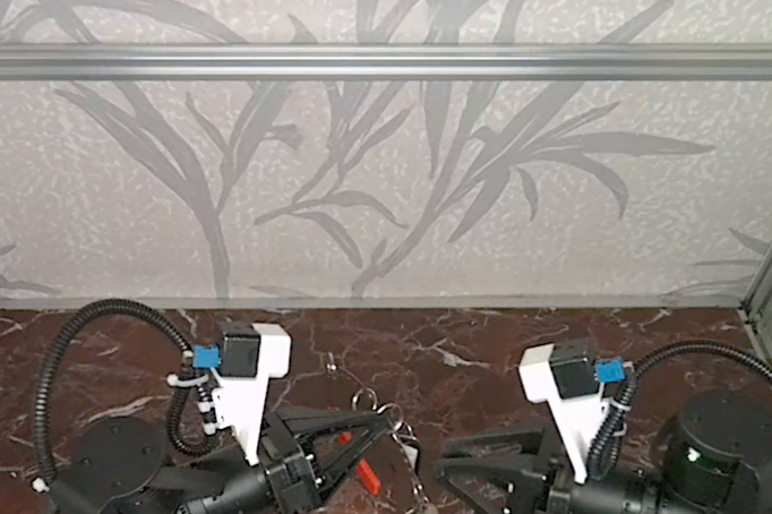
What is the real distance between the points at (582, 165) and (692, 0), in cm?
23.5
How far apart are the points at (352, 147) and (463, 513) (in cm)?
49.1
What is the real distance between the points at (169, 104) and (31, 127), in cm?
18.1
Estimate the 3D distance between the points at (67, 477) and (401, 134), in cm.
73.1
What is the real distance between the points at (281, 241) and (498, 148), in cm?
32.8
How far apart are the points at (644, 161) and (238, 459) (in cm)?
80.2
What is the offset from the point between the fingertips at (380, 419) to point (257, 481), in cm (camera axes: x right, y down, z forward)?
-8.8, 4.1, -4.6
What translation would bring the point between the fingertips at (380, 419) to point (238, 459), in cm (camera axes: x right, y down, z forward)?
-10.2, 2.5, -4.2
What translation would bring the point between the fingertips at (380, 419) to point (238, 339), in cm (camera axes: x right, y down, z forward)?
-9.9, -5.6, -6.9
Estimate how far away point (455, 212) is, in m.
1.174
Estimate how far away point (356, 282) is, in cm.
126.3
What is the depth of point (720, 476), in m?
0.504
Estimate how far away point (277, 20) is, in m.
0.957
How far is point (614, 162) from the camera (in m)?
1.112
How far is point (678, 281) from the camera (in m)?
1.275
